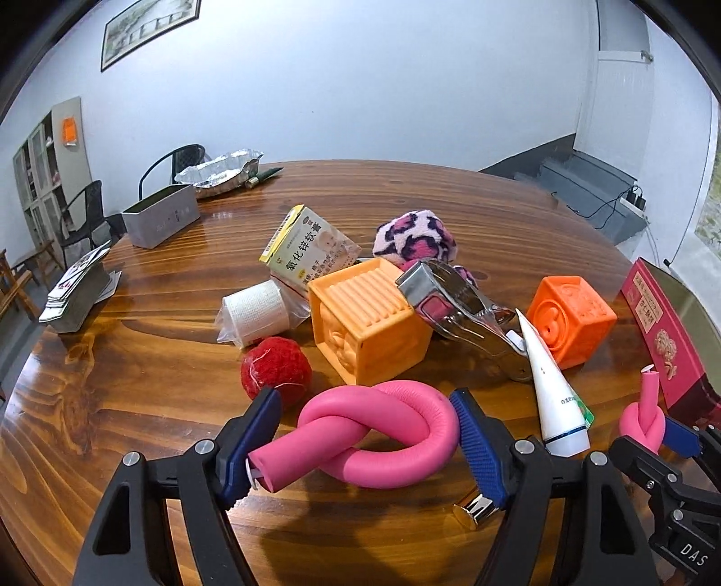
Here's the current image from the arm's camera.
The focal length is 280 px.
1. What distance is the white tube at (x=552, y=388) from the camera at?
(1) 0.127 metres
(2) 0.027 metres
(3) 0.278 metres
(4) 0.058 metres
1
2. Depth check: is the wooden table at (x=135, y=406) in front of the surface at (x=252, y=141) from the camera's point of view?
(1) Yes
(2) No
1
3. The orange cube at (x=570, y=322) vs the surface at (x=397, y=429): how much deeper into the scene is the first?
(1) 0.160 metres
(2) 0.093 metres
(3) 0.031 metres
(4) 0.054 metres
4
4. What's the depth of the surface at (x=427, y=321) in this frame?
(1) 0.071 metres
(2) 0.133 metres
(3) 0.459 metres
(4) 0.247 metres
2
